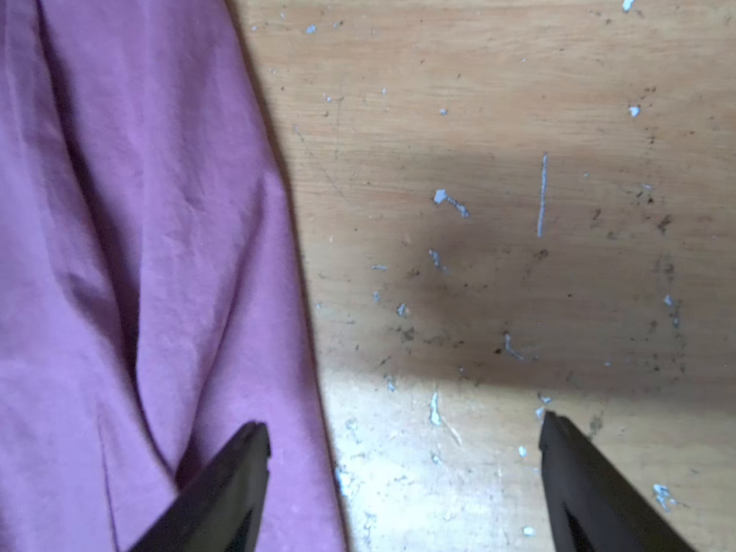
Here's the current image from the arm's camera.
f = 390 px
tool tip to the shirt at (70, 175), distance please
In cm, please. 16 cm
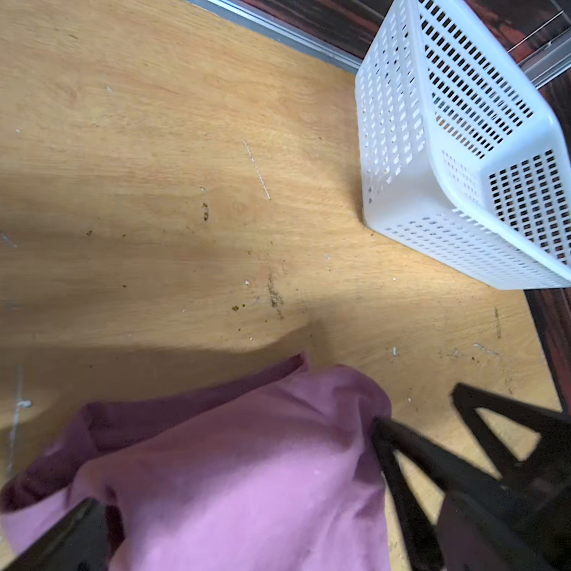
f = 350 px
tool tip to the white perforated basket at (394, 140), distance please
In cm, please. 30 cm
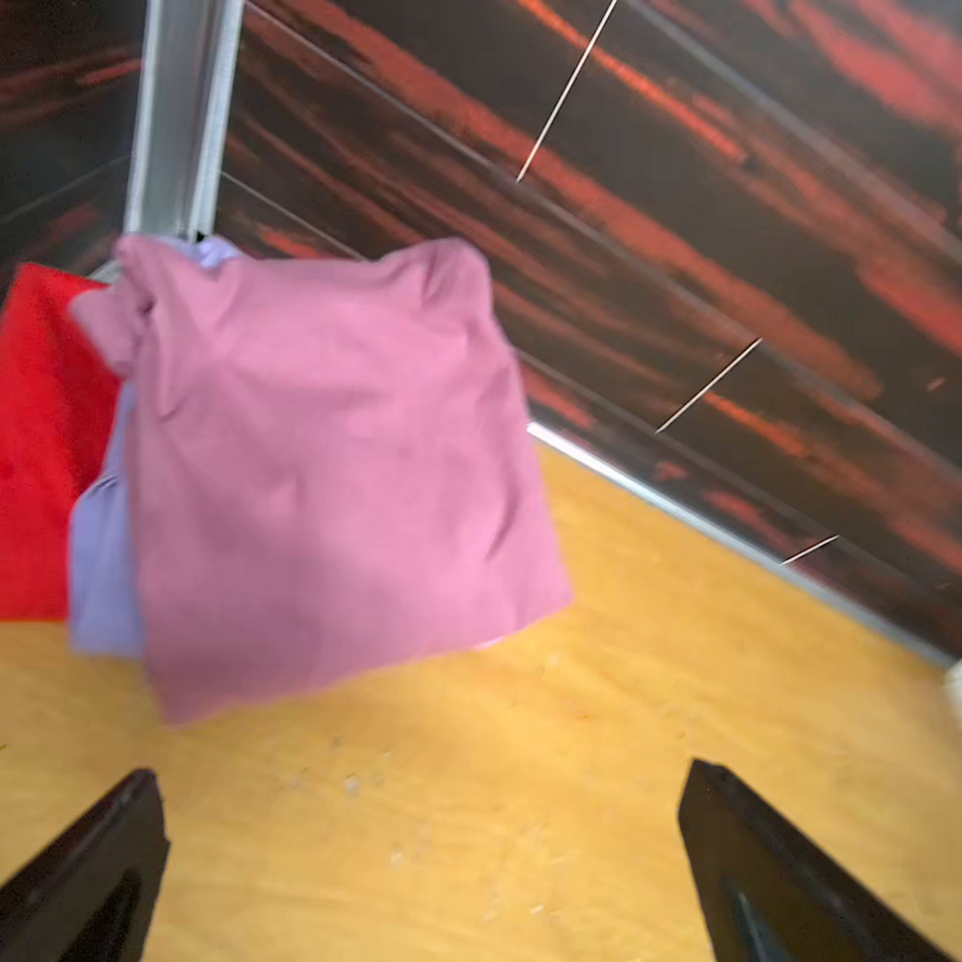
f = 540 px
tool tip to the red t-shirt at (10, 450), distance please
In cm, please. 22 cm
